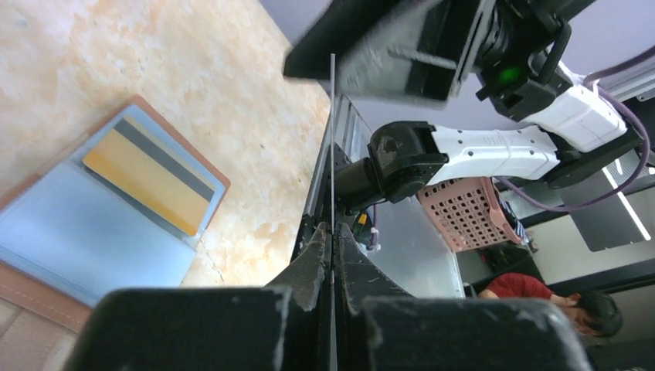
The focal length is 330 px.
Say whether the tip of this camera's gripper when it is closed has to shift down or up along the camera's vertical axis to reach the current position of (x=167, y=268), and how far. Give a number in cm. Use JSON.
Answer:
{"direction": "down", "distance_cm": 3.5}

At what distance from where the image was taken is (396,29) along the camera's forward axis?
0.157 meters

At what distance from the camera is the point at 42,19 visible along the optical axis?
0.737ft

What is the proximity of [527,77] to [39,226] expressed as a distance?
1.125ft

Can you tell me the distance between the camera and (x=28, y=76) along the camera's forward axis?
0.667 ft

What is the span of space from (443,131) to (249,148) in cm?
23.8

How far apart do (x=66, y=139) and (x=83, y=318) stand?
11.0 centimetres

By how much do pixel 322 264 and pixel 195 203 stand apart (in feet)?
0.640

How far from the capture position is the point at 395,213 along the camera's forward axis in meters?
0.666

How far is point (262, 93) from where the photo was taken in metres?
0.434

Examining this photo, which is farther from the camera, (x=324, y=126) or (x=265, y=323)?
(x=324, y=126)

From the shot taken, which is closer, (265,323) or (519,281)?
(265,323)

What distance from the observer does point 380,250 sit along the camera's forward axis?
532 mm

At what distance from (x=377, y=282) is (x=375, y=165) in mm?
348

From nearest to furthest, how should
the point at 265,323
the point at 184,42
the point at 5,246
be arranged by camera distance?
the point at 265,323
the point at 5,246
the point at 184,42

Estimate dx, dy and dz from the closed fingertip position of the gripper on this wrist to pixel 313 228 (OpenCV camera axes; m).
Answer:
(-0.022, 0.031, 0.246)

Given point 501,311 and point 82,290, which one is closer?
point 501,311

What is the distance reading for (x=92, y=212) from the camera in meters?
0.193

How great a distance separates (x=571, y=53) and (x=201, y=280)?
0.681m

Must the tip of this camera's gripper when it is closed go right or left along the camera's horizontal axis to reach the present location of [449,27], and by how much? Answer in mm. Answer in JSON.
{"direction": "right", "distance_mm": 64}

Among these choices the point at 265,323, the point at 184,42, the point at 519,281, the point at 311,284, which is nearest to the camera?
the point at 265,323

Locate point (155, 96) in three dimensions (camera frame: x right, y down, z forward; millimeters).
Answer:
(-150, -76, 281)

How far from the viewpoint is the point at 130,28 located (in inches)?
11.32

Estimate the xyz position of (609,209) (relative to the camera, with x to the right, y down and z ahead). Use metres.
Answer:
(0.704, 0.060, 0.841)

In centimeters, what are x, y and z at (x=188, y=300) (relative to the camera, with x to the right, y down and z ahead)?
(-1.4, 1.1, 3.2)

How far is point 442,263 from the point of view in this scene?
0.801m

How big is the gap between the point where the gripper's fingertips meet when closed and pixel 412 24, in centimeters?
10.7
